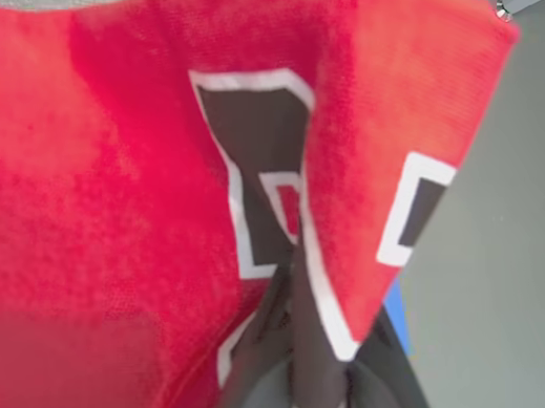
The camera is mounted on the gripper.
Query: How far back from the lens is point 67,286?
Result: 0.148 metres
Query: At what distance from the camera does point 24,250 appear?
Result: 0.148 metres
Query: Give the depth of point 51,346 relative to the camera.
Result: 0.145 metres
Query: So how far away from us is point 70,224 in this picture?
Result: 0.150 metres
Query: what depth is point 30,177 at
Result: 0.149 metres
